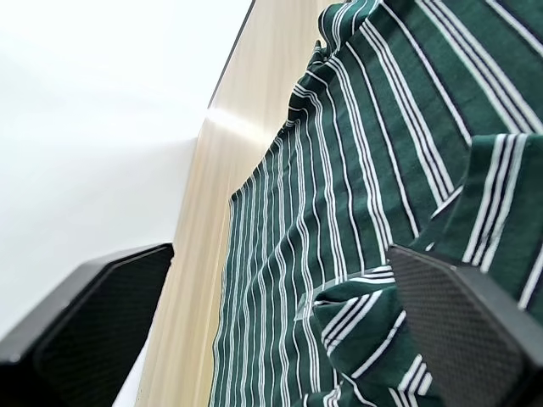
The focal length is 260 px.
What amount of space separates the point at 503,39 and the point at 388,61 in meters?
0.074

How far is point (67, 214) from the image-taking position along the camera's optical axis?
0.628m

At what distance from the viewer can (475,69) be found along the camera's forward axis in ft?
0.397

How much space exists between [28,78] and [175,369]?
0.806 metres

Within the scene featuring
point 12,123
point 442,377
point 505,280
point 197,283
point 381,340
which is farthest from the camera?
point 12,123

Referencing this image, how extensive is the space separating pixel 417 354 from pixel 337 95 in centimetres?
20.0

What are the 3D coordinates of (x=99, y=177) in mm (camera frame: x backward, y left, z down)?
(-685, 467, -118)

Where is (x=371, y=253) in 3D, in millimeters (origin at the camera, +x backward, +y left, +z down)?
(-149, -56, 19)

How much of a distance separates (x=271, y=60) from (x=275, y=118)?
0.435 ft

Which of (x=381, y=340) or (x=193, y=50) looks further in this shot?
(x=193, y=50)

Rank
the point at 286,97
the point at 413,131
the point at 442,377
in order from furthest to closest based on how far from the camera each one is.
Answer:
1. the point at 286,97
2. the point at 413,131
3. the point at 442,377

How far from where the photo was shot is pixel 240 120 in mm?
461

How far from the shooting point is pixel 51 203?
24.27 inches

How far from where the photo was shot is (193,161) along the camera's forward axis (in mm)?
811

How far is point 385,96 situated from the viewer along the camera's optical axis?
170mm

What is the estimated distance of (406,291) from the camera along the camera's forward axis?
79mm

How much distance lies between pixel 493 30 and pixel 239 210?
29.6cm

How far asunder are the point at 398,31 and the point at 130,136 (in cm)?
77.8

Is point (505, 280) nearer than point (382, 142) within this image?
Yes

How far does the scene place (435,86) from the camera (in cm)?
13.9

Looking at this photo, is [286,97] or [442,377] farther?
[286,97]

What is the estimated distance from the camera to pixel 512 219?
0.092m

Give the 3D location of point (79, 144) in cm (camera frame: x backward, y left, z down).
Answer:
(-67.7, 51.6, -20.4)
